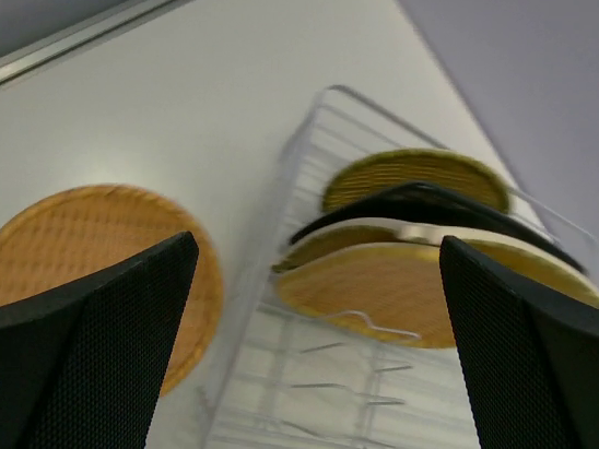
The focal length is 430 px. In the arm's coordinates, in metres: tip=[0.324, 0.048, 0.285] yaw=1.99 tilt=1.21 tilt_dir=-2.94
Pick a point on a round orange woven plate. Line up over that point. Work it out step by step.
Round orange woven plate: pixel (78, 231)
Spot straight below the gripper: (171, 279)
Offset right in the image: about -0.077 m
Offset up in the image: about 0.033 m
Image right, in the arm's axes = (cos(yaw), sin(yaw)) = (cos(1.99), sin(1.99)) = (-0.407, 0.913)
Image up, in the arm's axes = (-sin(yaw), cos(yaw)) = (-0.913, -0.407)
Move = offset right * image right + offset up * image up = -0.077 * (-0.407, 0.913) + 0.033 * (-0.913, -0.407) = (0.001, -0.084) m
Target = tip + move = (0.324, 0.048) + (0.001, -0.084) = (0.325, -0.036) m
Distance to move = sqrt(0.001^2 + (-0.084)^2) = 0.084 m
Lined up to begin with (within 0.02 m)? 0.084 >= 0.02, so no
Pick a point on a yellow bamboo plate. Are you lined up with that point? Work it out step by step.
Yellow bamboo plate: pixel (459, 173)
Spot straight below the gripper: (171, 279)
Offset right in the image: about 0.190 m
Offset up in the image: about 0.088 m
Image right, in the arm's axes = (cos(yaw), sin(yaw)) = (cos(1.99), sin(1.99)) = (-0.407, 0.913)
Image up, in the arm's axes = (-sin(yaw), cos(yaw)) = (-0.913, -0.407)
Move = offset right * image right + offset up * image up = 0.190 * (-0.407, 0.913) + 0.088 * (-0.913, -0.407) = (-0.158, 0.138) m
Target = tip + move = (0.324, 0.048) + (-0.158, 0.138) = (0.166, 0.186) m
Distance to move = sqrt((-0.158)^2 + 0.138^2) = 0.210 m
Lined up (within 0.02 m)? 0.210 >= 0.02, so no
